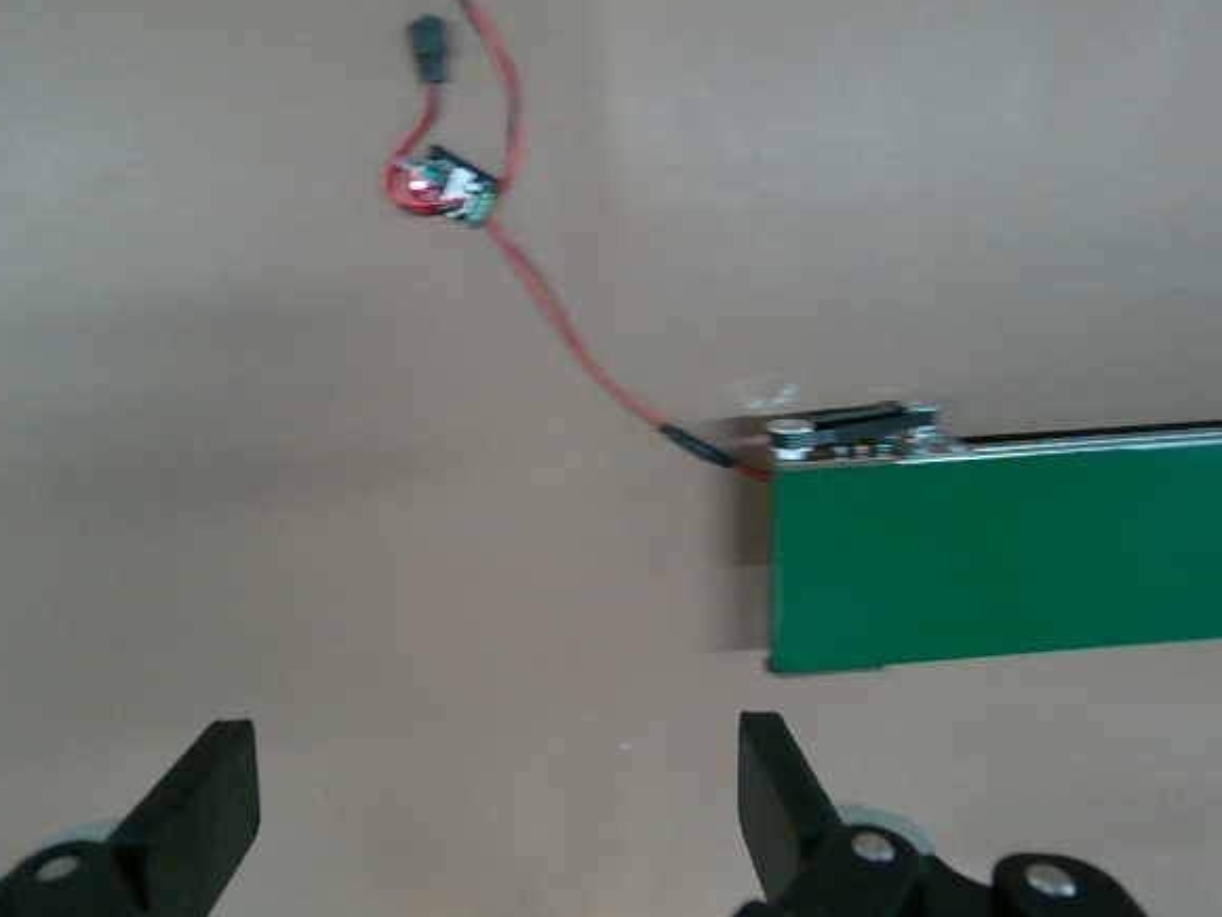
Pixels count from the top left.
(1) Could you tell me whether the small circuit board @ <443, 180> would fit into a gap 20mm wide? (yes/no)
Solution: No.
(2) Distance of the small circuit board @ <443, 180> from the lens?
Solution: I'd say 523mm.
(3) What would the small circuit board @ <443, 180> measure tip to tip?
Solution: Around 57mm, longest side.
